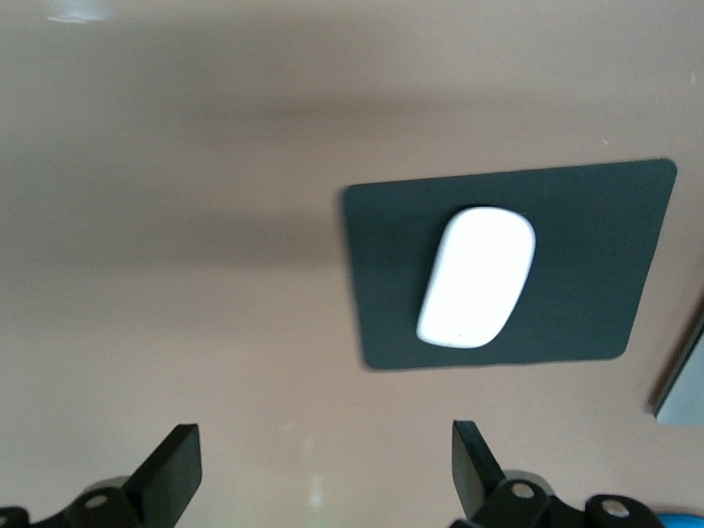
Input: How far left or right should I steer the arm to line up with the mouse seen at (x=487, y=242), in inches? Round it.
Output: About 4 inches to the right, I think.
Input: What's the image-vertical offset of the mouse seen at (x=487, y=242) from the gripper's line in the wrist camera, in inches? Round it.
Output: Moving 3 inches up aligns it.
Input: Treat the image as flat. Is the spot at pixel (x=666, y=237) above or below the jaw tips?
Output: In the image, the spot at pixel (x=666, y=237) is above the jaw tips.
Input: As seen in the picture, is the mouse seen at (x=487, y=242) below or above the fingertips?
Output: The mouse seen at (x=487, y=242) appears above the fingertips in the picture.
